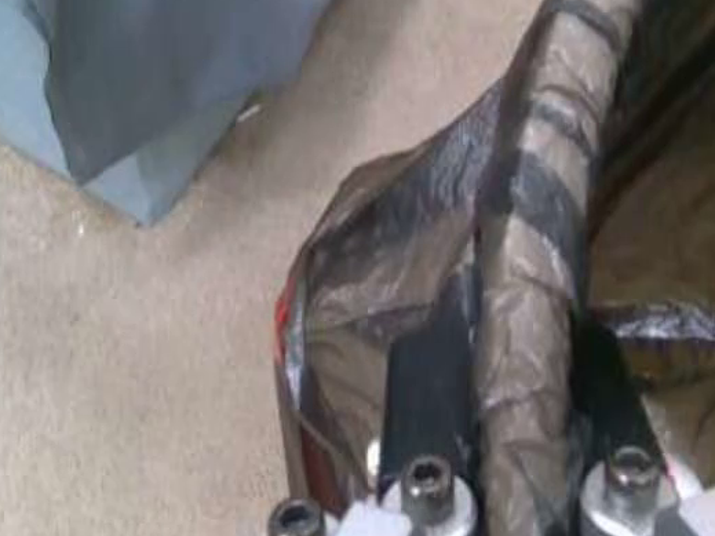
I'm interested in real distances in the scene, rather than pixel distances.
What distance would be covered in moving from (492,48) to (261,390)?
36.1 cm

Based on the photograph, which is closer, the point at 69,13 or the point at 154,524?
the point at 69,13

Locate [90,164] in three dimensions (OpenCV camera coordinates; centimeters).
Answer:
(-15.6, -4.6, 42.7)

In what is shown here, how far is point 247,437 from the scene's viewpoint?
1.668 feet

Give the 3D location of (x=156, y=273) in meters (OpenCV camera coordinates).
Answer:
(-0.157, 0.004, 0.567)

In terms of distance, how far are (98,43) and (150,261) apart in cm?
21.2

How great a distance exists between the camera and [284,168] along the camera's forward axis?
619 millimetres

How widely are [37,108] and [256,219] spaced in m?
0.171

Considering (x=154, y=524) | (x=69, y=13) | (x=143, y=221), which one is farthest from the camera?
(x=143, y=221)

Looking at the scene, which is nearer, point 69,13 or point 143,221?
point 69,13

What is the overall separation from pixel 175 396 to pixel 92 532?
0.088m

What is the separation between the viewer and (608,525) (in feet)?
0.302

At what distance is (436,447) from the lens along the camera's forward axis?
108 millimetres

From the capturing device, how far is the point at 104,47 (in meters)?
0.383

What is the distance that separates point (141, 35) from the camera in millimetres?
392

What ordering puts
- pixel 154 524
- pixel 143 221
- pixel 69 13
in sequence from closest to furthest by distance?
pixel 69 13
pixel 154 524
pixel 143 221

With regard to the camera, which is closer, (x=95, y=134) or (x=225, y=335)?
(x=95, y=134)

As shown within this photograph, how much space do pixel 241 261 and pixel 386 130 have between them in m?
0.167

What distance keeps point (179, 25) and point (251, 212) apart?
0.203 meters

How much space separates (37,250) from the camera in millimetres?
571

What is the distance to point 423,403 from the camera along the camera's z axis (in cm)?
11.7

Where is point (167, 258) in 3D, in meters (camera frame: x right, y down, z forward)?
(-0.150, -0.005, 0.573)

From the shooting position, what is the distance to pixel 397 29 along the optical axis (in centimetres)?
70.3
